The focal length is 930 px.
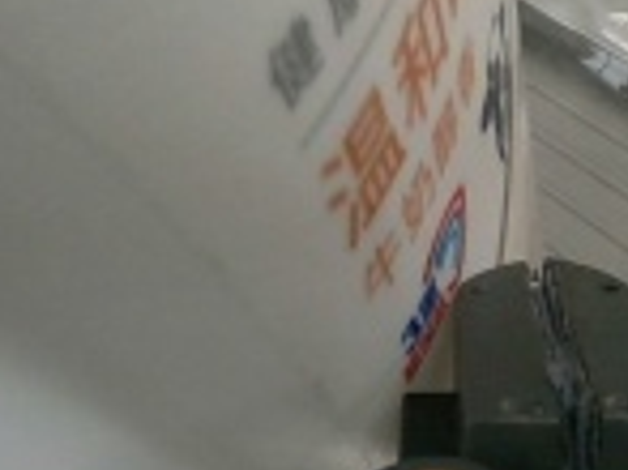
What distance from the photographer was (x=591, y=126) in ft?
0.675

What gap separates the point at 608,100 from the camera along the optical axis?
0.208 meters

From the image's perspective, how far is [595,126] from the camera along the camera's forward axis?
0.205 m

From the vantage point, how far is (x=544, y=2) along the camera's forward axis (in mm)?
225
